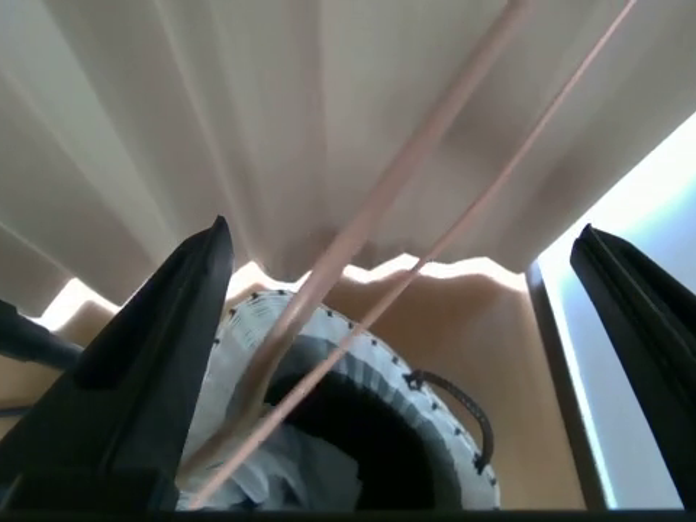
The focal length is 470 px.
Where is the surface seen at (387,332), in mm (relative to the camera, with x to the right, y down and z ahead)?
(97, 170, 1112)

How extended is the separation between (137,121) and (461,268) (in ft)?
2.78

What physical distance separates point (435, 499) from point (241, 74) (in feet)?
2.42

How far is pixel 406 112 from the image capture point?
2.161ft

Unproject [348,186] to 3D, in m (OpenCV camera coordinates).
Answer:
(0.003, -0.127, 0.807)

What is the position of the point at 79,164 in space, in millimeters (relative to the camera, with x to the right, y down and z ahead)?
(-331, -119, 596)

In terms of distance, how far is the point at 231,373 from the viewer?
693mm

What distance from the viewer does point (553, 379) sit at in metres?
1.09

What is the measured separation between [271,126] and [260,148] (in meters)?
0.05

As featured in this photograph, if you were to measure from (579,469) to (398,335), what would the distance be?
491 millimetres

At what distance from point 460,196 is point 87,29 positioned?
26.22 inches

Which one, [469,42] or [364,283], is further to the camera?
[364,283]

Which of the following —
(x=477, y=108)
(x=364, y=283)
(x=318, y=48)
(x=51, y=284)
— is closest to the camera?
(x=318, y=48)

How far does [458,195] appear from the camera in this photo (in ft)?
2.95

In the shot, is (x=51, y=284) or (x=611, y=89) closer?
(x=611, y=89)

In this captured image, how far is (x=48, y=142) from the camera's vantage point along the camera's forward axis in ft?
1.80

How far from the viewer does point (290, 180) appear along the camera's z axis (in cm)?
75.0

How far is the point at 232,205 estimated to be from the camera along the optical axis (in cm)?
77.5

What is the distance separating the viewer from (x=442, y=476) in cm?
76.0

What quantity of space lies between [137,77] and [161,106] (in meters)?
0.05

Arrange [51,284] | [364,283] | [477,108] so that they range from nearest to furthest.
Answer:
[477,108] → [51,284] → [364,283]

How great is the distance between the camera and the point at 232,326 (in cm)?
66.0
